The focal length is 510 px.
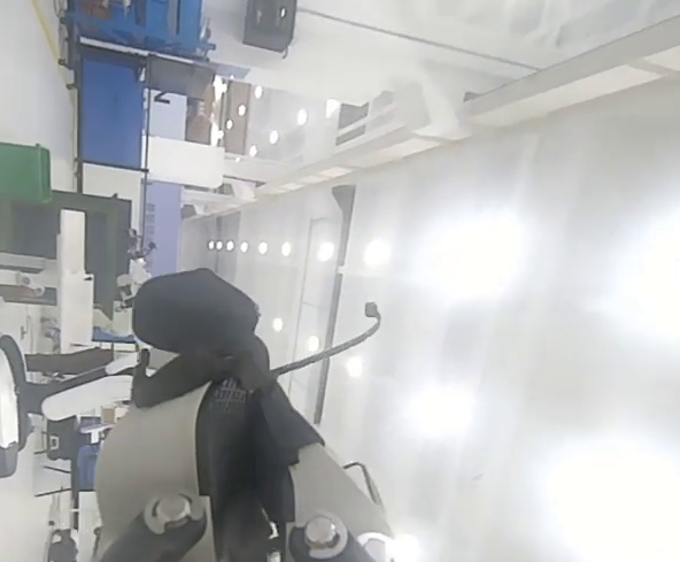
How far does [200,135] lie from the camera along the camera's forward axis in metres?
6.36

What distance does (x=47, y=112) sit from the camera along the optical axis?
4.61 m

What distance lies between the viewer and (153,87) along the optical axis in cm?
572.0

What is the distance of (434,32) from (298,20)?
1.19 m

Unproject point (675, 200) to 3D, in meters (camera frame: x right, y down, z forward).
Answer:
(2.105, -0.421, 3.920)

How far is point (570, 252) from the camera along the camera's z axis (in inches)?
175.25

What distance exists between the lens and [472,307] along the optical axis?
16.471ft

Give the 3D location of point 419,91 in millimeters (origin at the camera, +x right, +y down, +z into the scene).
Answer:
(633, -1595, 5353)

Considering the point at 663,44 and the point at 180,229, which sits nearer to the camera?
the point at 663,44

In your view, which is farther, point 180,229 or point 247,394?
point 180,229

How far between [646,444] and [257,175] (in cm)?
508.3

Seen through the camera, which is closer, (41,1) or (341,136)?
(41,1)

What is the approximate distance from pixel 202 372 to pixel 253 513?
3.7cm

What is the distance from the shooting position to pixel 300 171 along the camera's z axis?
666.7cm

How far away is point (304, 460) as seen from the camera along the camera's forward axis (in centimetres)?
10.6

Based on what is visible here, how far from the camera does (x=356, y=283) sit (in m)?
6.34

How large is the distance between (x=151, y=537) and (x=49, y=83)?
18.313 ft
